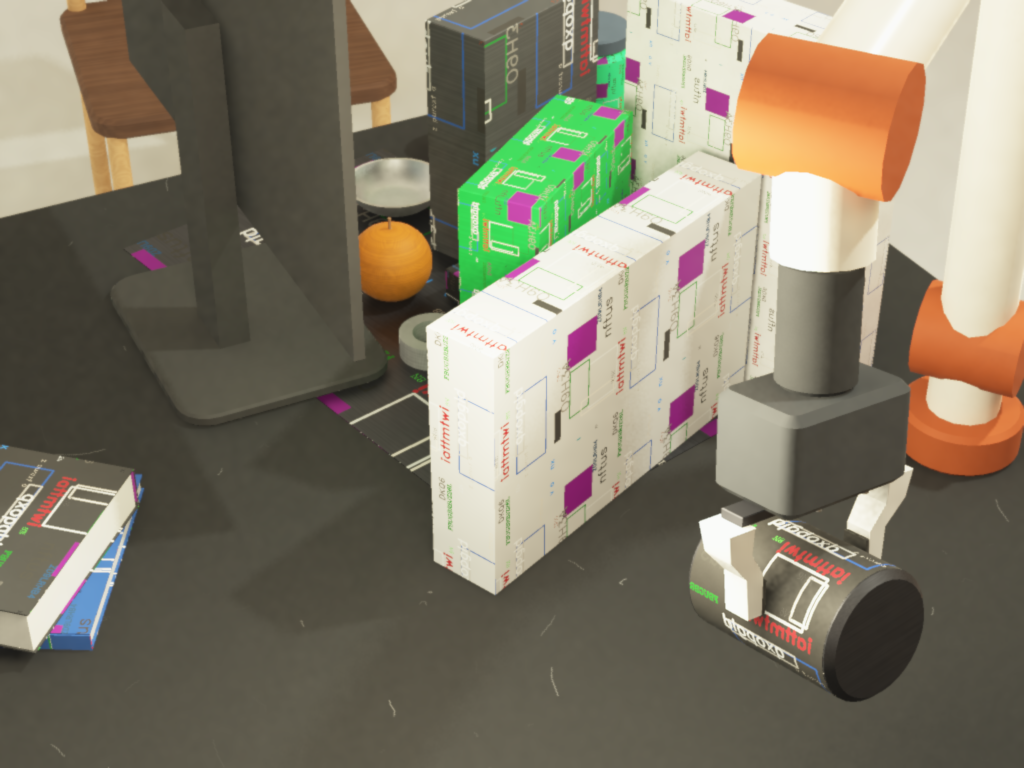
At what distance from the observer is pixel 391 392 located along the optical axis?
1.43 metres

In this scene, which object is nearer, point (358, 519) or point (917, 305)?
point (358, 519)

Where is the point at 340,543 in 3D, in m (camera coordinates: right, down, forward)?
(-0.118, 0.110, 1.282)

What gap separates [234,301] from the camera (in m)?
1.44

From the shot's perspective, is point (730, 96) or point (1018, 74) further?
point (730, 96)

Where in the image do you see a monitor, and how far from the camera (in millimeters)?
[288, 184], 1263 millimeters

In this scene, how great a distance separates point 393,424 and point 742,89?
0.57 metres

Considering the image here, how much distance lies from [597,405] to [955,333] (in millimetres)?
259

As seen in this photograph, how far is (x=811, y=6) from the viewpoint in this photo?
3982 millimetres

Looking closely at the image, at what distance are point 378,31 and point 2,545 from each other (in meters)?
2.80

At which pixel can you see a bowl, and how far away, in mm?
(393, 186), 1677 mm

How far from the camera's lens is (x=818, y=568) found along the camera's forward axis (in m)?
0.96

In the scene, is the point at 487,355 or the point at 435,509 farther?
the point at 435,509

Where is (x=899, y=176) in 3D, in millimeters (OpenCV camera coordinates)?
(188, -101, 904)

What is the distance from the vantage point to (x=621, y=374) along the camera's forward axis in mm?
1260

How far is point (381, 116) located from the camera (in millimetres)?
2695

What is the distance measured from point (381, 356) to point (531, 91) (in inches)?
10.10

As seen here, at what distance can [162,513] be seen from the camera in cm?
130.9

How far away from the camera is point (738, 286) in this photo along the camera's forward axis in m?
1.35
